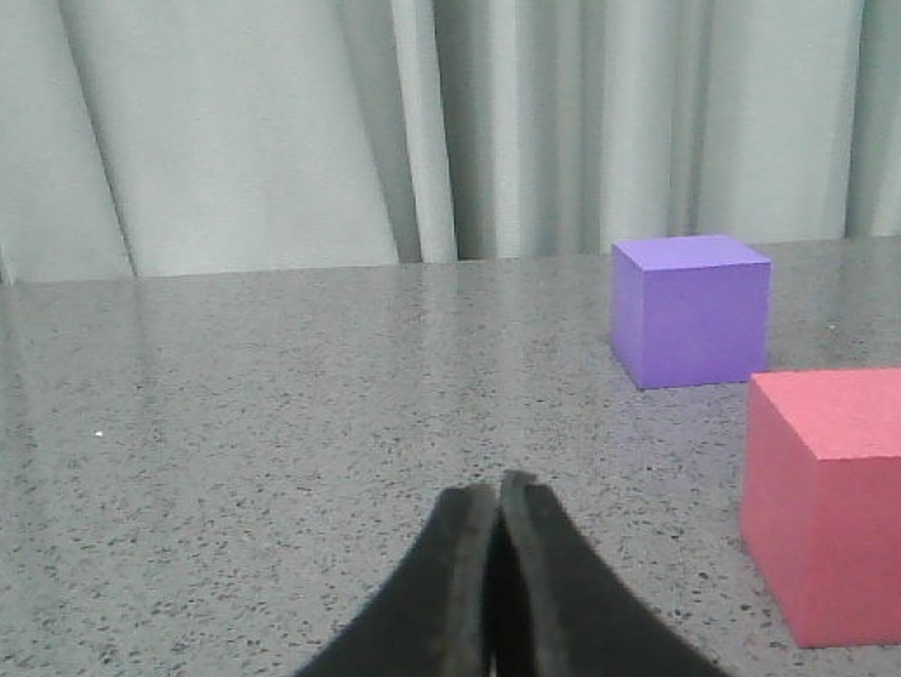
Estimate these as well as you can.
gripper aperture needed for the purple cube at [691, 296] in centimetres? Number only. 8.0
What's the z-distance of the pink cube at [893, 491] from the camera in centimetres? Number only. 22.2
